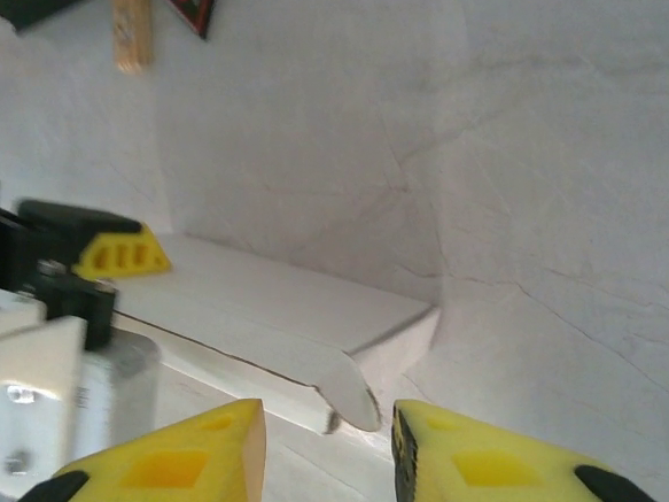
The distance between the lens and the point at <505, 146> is 25.2 cm.
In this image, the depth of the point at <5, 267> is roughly 15.3 cm.
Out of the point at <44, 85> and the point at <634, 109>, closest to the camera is the point at <634, 109>.
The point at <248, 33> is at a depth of 32.6 cm.
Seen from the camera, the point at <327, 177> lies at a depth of 29.6 cm.
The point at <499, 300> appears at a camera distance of 25.0 cm.
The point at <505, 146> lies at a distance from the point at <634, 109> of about 6.1 cm.
